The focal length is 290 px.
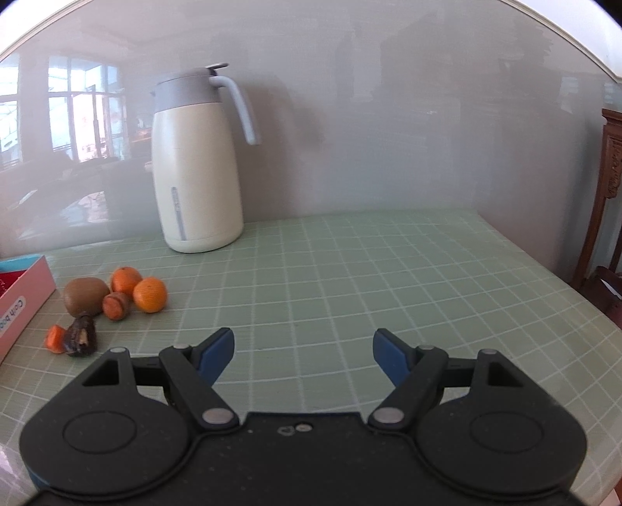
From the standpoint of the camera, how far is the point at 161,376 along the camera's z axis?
0.081m

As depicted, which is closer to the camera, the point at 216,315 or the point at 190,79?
the point at 216,315

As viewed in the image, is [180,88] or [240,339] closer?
[240,339]

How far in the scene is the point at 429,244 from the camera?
0.401 metres

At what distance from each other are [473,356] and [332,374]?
12.2 centimetres

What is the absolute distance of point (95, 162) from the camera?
0.442 m

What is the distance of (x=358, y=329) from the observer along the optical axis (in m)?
0.257

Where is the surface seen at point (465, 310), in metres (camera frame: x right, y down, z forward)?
(0.167, 0.047, 0.264)

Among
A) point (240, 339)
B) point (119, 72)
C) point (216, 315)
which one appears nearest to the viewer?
point (240, 339)

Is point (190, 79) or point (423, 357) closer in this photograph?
point (423, 357)

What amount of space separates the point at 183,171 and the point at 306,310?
24.5 centimetres

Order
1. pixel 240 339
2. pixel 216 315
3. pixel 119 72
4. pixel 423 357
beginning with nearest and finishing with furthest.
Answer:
1. pixel 423 357
2. pixel 240 339
3. pixel 216 315
4. pixel 119 72

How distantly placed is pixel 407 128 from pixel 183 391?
545 millimetres

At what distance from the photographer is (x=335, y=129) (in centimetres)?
46.7

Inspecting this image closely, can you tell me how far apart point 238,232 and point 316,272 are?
0.158 metres

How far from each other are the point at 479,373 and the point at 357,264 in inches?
11.61

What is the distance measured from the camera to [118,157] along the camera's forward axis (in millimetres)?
447

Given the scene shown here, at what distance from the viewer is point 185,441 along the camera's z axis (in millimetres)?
46

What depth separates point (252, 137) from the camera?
1.180ft

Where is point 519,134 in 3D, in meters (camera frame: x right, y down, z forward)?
(0.494, -0.299, 0.478)

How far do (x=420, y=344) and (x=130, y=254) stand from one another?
440 mm

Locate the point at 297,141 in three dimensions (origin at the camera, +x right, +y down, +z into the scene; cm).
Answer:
(-1.2, -21.5, 47.2)

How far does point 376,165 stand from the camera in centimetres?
50.2
